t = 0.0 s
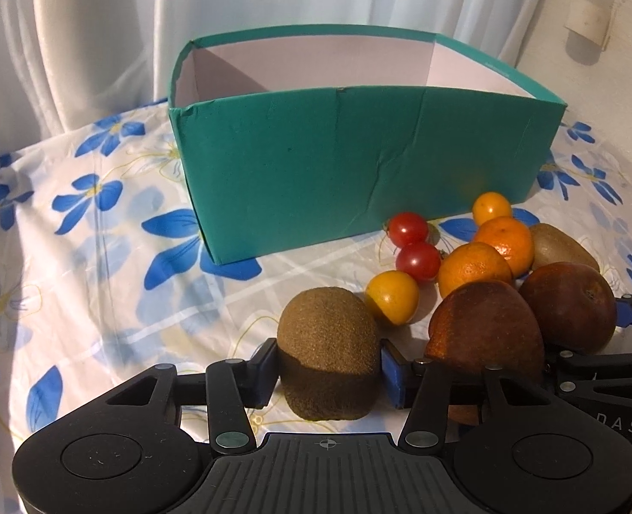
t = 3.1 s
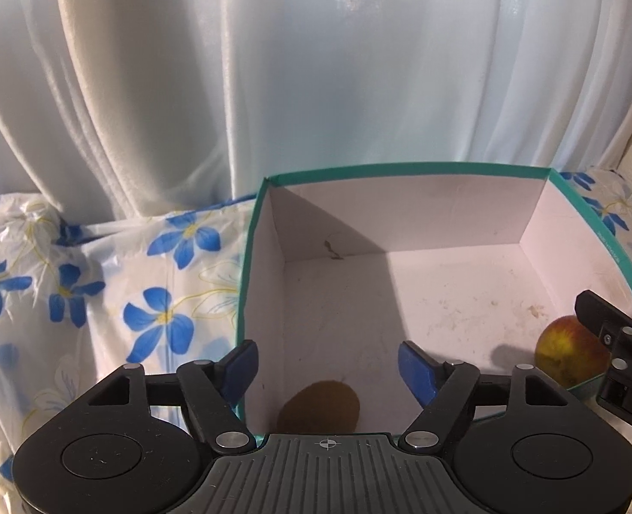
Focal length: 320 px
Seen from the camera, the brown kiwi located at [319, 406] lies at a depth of 22 centimeters.
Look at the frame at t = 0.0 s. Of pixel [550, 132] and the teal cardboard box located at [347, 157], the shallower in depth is the teal cardboard box located at [347, 157].
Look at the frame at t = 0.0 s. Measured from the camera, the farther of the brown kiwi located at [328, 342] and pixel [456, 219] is pixel [456, 219].
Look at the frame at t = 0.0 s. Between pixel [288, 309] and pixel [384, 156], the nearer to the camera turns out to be pixel [288, 309].
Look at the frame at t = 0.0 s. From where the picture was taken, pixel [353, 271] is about 20 centimeters away.
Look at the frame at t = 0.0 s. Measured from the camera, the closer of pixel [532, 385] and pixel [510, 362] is pixel [532, 385].
